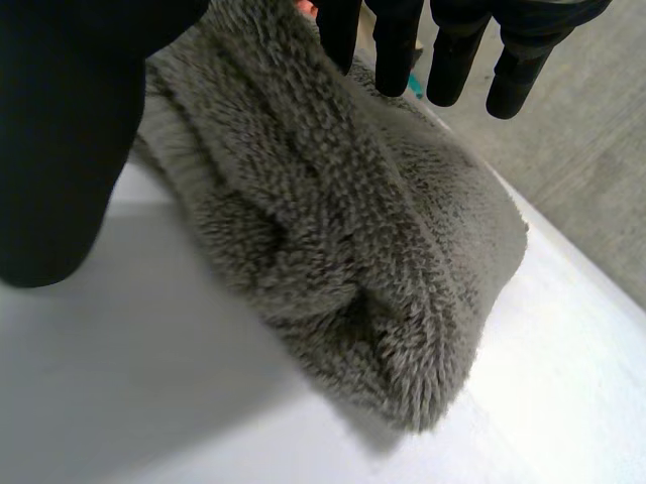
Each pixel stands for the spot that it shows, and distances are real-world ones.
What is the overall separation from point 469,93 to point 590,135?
8.01 inches

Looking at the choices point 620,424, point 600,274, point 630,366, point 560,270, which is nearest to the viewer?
point 620,424

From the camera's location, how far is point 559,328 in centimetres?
26.0

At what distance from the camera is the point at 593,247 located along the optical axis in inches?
22.68

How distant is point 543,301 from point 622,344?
4.16 inches

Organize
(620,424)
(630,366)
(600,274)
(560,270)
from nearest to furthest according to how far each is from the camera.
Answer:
(620,424), (630,366), (560,270), (600,274)

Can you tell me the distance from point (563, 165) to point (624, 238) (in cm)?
13.2

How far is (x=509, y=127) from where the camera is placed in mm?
647

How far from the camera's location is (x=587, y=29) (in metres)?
0.574

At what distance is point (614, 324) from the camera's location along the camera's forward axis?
0.356 m

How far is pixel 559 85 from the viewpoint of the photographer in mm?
599

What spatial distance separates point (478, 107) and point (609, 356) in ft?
1.680

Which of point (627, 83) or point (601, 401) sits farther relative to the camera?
point (627, 83)

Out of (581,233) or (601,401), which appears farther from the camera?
(581,233)

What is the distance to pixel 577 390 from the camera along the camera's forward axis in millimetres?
209

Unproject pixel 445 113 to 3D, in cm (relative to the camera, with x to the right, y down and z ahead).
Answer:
(22.8, -22.7, 71.6)

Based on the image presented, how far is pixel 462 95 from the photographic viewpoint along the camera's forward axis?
0.692m

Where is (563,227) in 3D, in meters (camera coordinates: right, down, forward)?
(0.370, -0.017, 0.599)

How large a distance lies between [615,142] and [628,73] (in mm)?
95

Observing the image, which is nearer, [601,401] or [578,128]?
[601,401]

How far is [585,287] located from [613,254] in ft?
0.736

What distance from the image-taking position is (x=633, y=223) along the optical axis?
1.788ft

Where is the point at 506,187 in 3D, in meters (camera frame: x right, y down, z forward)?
(0.297, -0.083, 0.631)
